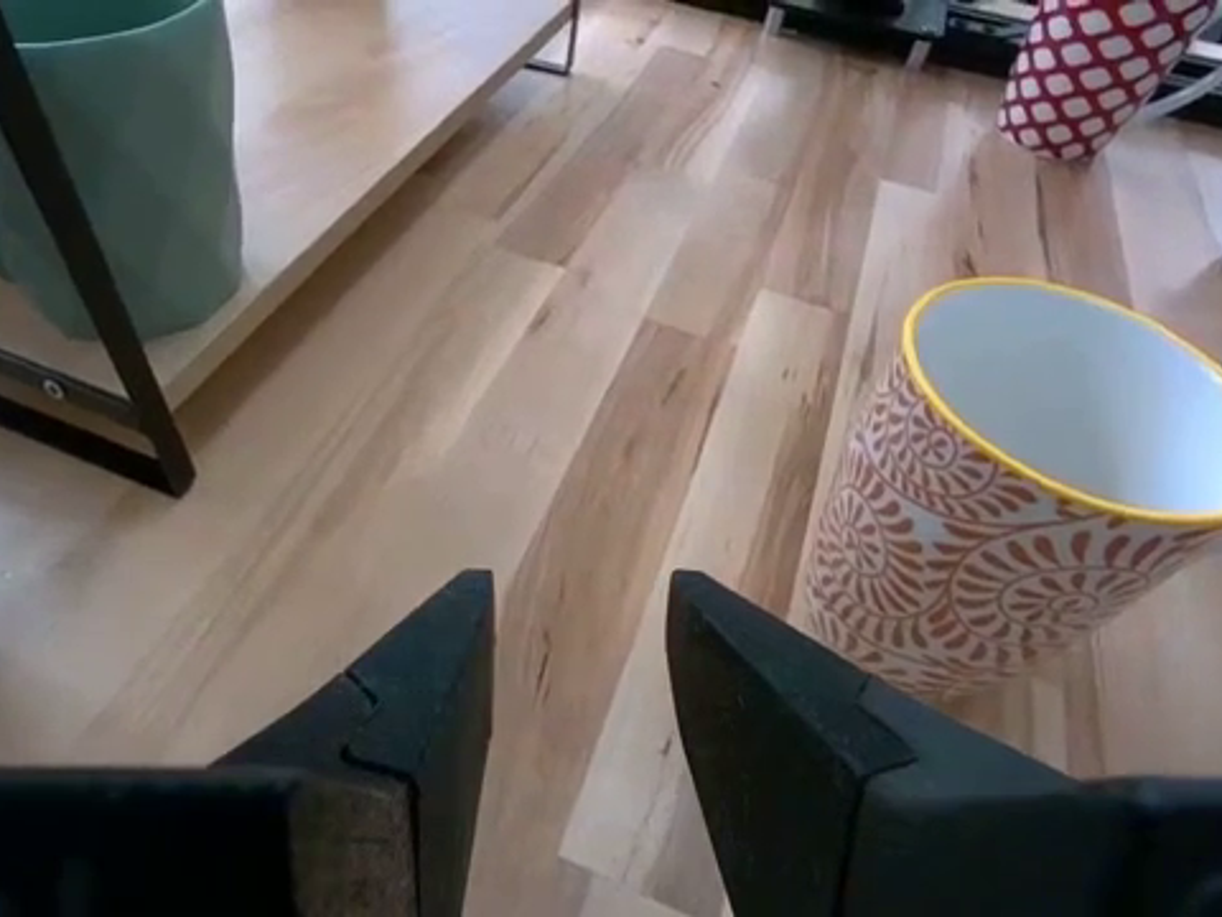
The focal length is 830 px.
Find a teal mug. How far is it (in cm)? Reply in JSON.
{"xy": [80, 128], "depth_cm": 21.1}
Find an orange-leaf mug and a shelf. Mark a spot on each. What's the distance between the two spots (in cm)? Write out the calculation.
Orange-leaf mug: pixel (1022, 485), depth ≈ 17.7 cm
Shelf: pixel (357, 154), depth ≈ 36.0 cm
Offset across the image ≈ 22.8 cm
Depth offset = 36.0 − 17.7 = 18.3 cm
Distance = √(offset across the image² + depth offset²) = √(22.8² + 18.3²) = 29.2 cm
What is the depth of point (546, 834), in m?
0.220
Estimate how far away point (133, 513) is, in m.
0.277
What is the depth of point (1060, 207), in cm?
47.4
